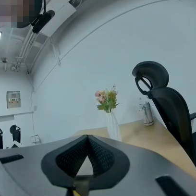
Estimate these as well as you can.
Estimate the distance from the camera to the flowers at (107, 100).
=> 0.40 m
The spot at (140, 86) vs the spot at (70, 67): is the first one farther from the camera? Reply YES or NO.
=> NO
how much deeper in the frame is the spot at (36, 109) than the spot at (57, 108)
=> 0.57 m
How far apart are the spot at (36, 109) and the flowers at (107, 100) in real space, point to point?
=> 2.56 m
